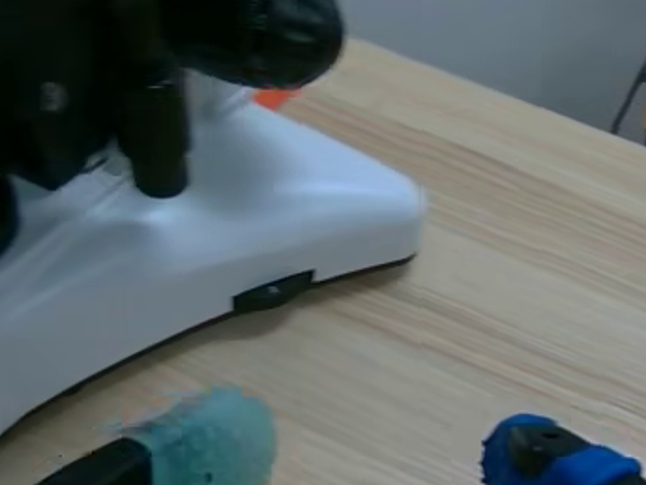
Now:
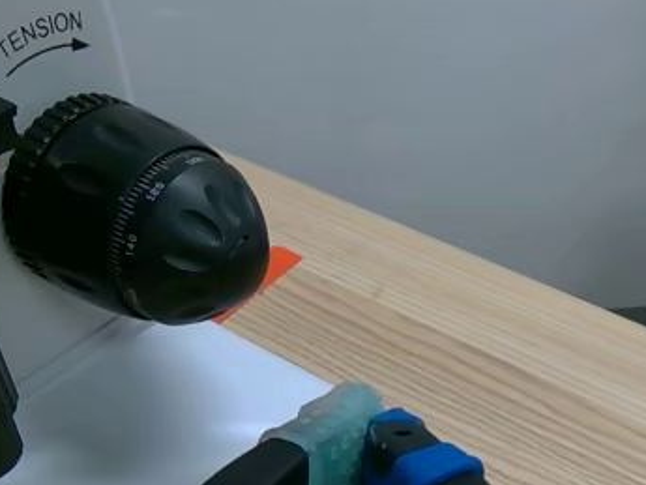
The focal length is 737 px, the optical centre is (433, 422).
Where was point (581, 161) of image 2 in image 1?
[523, 8]
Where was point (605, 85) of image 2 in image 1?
out of view
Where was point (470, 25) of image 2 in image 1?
out of view
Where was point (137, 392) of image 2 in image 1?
[234, 158]
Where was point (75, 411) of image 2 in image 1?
[195, 169]
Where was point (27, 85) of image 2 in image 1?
out of view
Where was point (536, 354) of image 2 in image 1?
[512, 151]
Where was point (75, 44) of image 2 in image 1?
out of view
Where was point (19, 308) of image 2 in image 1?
hidden
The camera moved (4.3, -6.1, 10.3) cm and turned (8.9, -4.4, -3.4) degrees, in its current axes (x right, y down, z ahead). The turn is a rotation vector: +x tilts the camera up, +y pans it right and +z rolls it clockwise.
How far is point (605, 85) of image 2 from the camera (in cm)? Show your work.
Same point in image 1: out of view, so can't triangulate
Depth by eye: about 111.7 cm
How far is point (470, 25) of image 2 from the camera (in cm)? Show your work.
Same point in image 1: out of view, so can't triangulate
Depth by eye: about 100.2 cm
